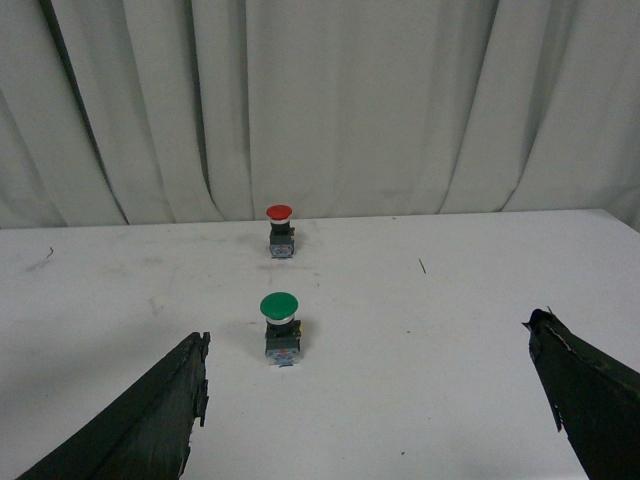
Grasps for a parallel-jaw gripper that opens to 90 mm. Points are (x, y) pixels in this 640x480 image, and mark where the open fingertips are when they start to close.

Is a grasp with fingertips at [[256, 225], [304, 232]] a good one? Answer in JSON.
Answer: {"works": true}

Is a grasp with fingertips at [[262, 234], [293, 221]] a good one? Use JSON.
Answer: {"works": true}

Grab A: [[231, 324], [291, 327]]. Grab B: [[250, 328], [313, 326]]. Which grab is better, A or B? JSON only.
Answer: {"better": "B", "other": "finger_hits_object"}

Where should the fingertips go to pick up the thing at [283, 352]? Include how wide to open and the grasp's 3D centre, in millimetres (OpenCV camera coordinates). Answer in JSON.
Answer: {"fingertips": [[253, 325], [310, 327]], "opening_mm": 60, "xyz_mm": [-41, 86, 420]}

